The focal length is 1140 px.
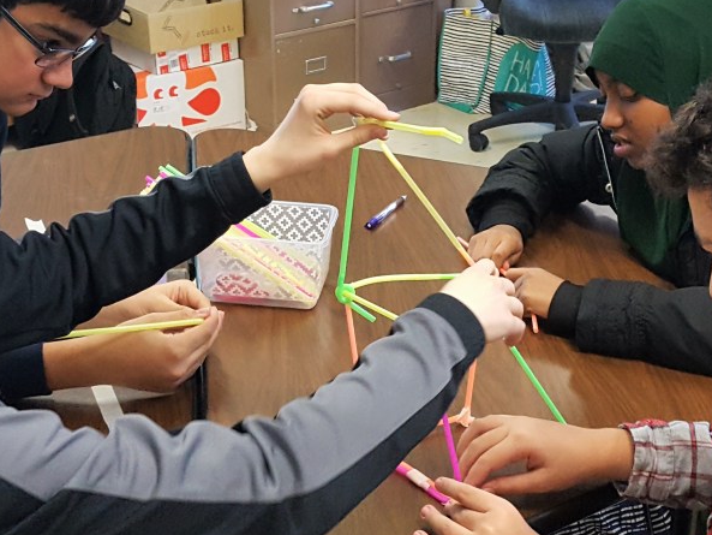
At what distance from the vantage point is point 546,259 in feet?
5.40

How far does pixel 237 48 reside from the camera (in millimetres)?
4246

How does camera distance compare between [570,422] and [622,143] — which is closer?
[570,422]

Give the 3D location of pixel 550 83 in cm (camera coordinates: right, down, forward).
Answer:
(76, -72, 447)

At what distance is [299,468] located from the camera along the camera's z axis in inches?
34.1

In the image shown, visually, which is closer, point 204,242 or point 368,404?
point 368,404

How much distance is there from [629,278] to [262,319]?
0.51 metres

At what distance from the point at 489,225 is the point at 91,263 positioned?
598 mm

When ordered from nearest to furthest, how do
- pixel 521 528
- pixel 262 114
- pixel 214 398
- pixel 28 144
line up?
pixel 521 528 < pixel 214 398 < pixel 28 144 < pixel 262 114

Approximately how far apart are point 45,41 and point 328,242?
495mm

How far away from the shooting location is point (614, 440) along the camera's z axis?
3.88 ft

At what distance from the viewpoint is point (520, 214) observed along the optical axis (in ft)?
5.56

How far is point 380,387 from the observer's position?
0.92 meters

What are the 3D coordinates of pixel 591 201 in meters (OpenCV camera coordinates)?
(0.38, -0.11, 1.84)

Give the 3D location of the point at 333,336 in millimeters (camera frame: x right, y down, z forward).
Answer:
(-29, 86, 1423)

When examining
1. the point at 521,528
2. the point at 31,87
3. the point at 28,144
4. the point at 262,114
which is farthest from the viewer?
the point at 262,114

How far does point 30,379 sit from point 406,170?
84 cm

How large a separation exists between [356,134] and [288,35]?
9.36 feet

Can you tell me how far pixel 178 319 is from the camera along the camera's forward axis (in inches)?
52.9

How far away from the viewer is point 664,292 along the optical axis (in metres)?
1.38

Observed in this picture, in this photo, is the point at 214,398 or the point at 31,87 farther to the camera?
the point at 31,87

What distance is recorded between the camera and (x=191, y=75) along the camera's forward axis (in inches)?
162

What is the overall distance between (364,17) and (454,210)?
2755 millimetres
